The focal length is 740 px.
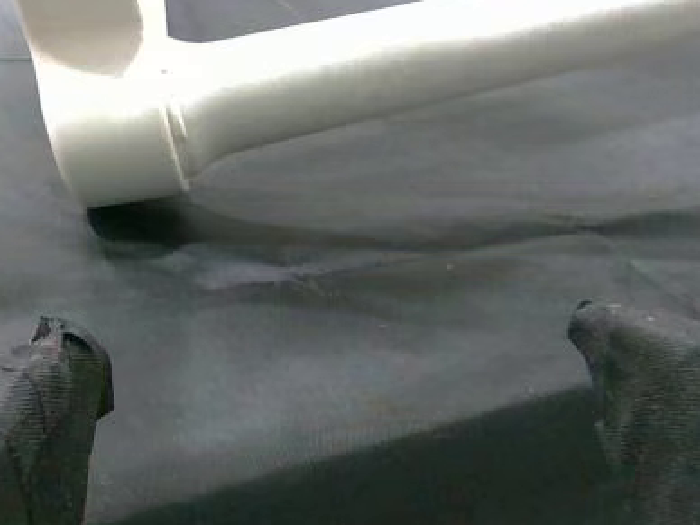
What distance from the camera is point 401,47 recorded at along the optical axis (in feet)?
0.700

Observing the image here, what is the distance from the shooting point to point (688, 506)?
0.269 feet

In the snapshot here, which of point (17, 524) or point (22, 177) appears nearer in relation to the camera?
point (17, 524)

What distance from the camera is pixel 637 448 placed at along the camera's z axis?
0.304ft

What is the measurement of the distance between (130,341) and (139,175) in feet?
0.175

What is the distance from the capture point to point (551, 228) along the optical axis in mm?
275

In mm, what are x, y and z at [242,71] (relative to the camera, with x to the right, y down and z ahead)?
(-33, -57, 220)

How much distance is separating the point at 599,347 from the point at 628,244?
0.183m

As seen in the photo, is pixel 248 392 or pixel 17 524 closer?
pixel 17 524

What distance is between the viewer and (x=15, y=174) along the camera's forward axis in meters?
0.269

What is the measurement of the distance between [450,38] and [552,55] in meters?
0.031

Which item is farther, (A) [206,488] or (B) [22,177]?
(B) [22,177]

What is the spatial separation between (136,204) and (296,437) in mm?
114

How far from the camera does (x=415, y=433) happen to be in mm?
198

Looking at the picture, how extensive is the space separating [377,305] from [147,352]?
0.072 metres

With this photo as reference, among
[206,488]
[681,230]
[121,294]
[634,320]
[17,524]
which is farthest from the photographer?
[681,230]

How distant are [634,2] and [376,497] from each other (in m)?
0.163

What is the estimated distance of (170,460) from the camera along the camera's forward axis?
181mm

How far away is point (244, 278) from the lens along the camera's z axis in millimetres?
236

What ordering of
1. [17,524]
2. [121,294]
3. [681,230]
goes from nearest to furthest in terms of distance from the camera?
1. [17,524]
2. [121,294]
3. [681,230]

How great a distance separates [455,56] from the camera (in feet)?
0.690

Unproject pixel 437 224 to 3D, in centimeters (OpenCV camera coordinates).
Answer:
(3.1, -1.4, 26.9)

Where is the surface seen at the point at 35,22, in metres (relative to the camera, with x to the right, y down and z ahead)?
(-0.094, -0.072, 0.213)
